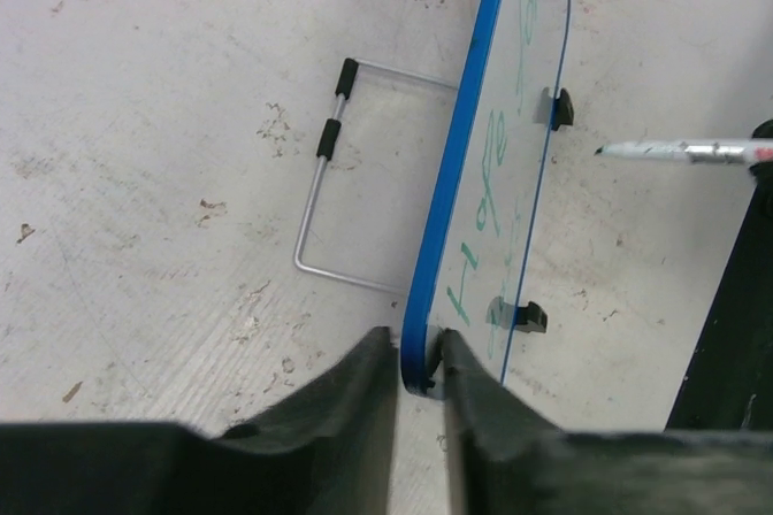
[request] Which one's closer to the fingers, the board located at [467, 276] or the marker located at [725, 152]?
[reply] the board
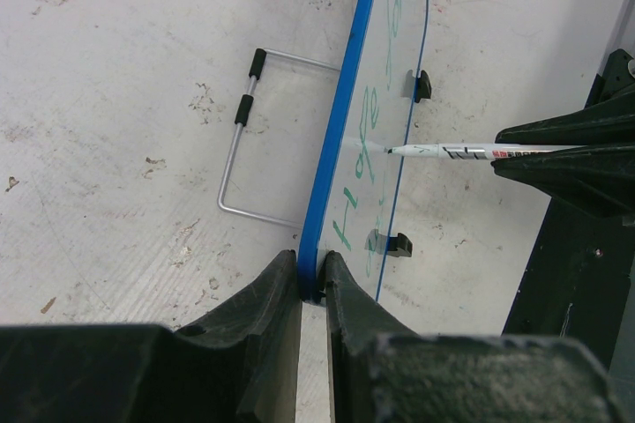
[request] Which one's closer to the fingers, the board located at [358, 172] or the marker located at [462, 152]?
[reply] the board
